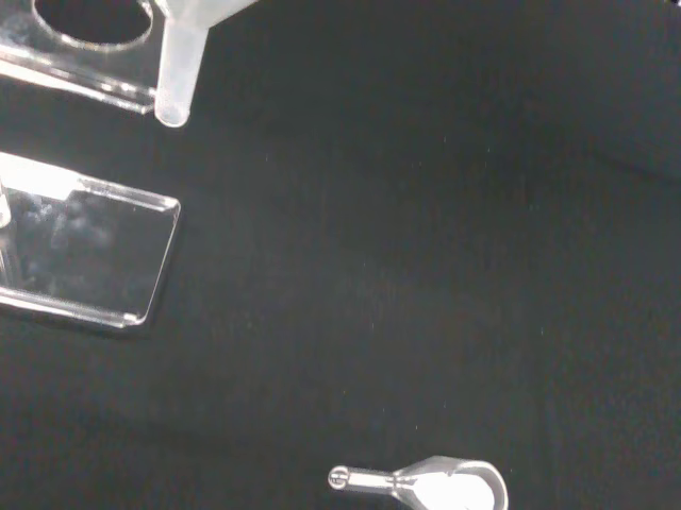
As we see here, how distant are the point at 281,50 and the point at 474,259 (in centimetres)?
24.5

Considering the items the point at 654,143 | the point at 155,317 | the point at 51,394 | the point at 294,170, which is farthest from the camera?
the point at 654,143

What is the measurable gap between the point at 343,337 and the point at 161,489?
0.14 m

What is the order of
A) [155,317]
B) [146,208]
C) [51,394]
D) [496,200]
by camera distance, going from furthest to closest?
[496,200]
[146,208]
[155,317]
[51,394]

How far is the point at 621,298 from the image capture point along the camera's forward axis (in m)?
0.52

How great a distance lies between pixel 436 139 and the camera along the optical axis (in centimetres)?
55.8

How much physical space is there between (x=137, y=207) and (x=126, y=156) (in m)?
0.04

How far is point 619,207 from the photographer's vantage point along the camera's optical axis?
0.58 metres

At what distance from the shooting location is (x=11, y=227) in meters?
0.40

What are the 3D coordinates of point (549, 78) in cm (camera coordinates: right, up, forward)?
(20.7, 18.0, 66.0)

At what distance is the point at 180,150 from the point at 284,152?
0.08 meters

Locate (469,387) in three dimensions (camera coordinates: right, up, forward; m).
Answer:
(0.084, -0.087, 0.433)

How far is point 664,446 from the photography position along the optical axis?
1.495 ft

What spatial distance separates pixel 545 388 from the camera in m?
0.45

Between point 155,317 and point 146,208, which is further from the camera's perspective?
point 146,208

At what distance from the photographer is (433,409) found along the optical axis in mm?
416

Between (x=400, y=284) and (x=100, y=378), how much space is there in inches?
8.15

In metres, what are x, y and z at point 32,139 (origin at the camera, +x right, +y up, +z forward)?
(-0.206, 0.078, 0.436)

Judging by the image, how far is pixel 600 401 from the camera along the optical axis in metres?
0.46

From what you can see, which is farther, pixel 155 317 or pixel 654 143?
pixel 654 143

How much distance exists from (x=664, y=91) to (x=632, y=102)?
0.198 ft

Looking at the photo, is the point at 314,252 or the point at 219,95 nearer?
the point at 314,252

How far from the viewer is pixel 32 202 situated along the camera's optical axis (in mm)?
410
